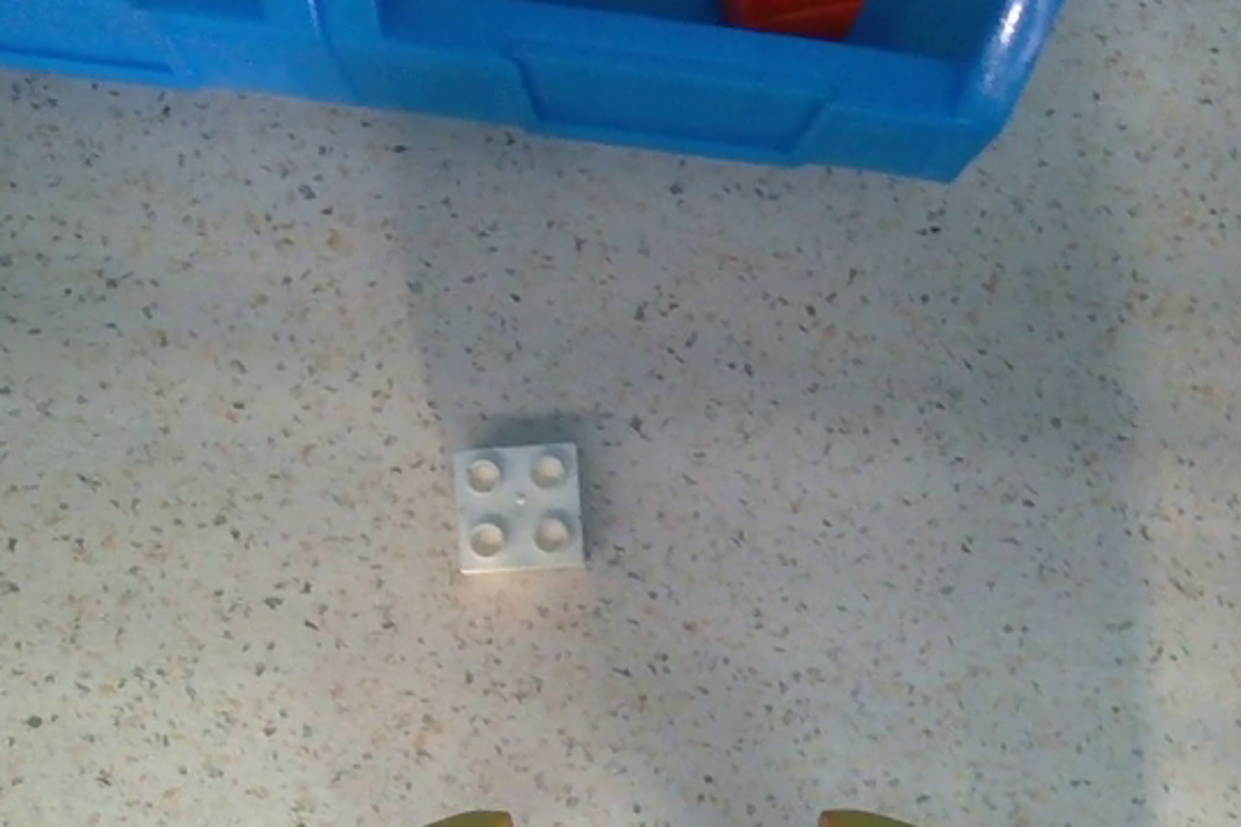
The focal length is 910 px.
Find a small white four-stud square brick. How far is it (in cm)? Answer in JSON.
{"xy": [521, 511], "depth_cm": 23.0}
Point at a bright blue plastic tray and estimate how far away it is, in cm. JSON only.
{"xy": [604, 86], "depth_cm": 20.5}
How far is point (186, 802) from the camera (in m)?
0.24
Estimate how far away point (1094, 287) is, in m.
0.26
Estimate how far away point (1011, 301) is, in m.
0.26
